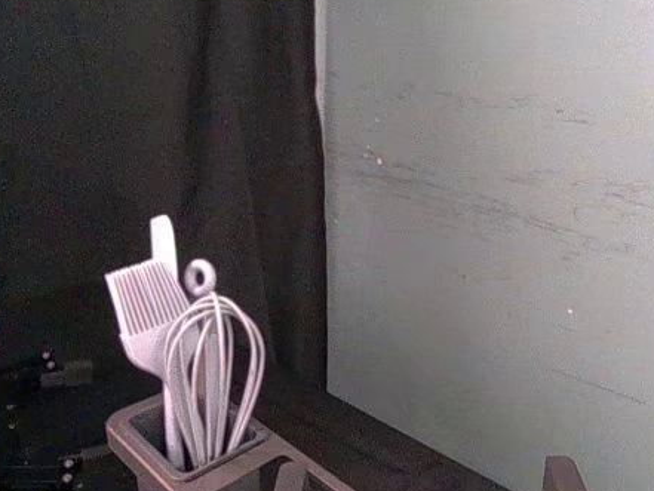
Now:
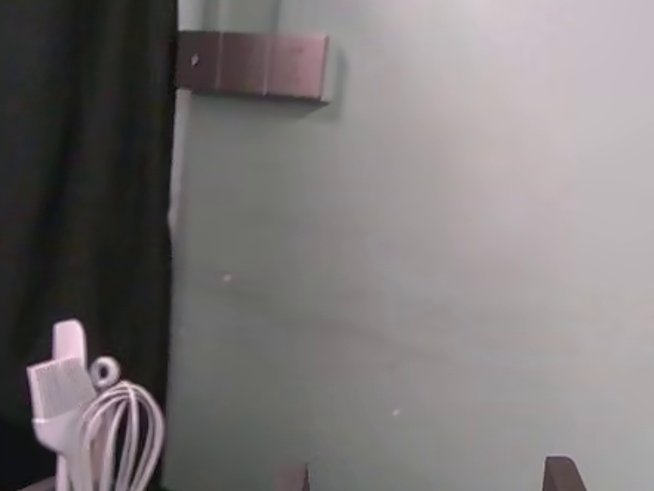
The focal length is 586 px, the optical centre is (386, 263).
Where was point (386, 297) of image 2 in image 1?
[561, 176]
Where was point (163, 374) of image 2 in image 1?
[322, 268]
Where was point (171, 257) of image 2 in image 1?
[320, 140]
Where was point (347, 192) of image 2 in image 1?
[512, 47]
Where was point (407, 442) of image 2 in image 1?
[584, 345]
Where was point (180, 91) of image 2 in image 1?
out of view
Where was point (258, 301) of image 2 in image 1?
[413, 185]
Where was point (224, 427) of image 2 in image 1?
[384, 319]
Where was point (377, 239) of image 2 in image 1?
[550, 104]
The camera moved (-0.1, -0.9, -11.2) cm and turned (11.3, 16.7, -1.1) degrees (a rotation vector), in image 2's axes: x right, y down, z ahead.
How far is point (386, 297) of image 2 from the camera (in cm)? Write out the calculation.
Match in image 1: (561, 176)
Lens distortion: small
With the camera's turn undone = (561, 176) rotated by (-11.3, -16.7, 1.1) degrees = (384, 296)
Parallax in x = 384 - 386 = -2 px, too small to triangulate
Estimated depth ≈ 85.7 cm
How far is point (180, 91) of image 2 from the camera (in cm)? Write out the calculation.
Match in image 1: out of view, so can't triangulate
Estimated depth ≈ 95.0 cm
